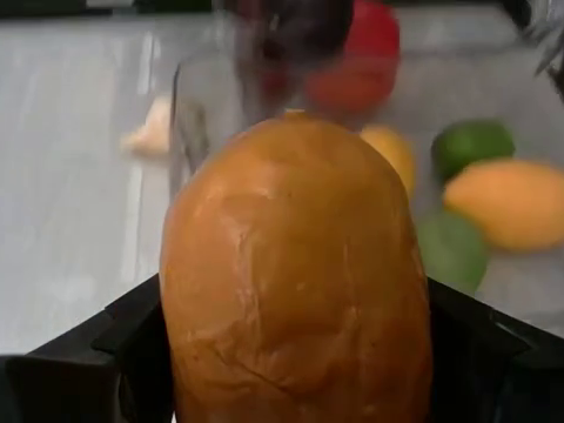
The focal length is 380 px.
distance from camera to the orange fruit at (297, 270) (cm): 6.4
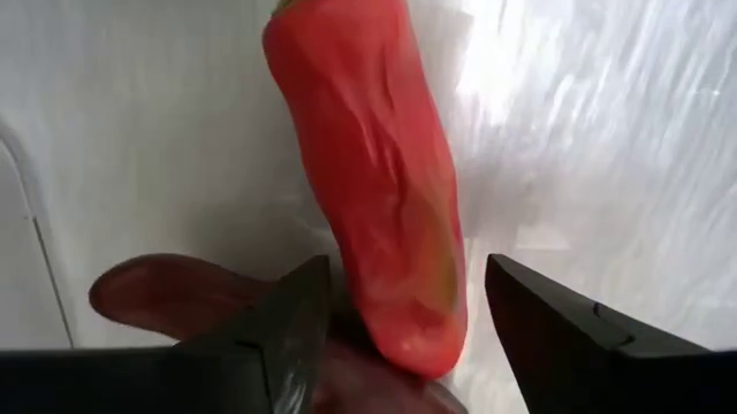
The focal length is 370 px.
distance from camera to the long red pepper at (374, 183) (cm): 8.7
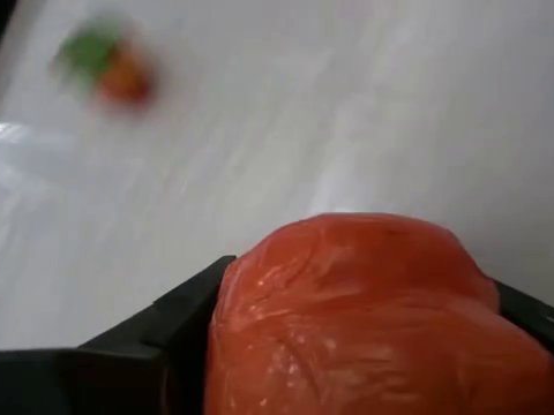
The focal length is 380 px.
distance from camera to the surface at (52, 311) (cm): 17.5
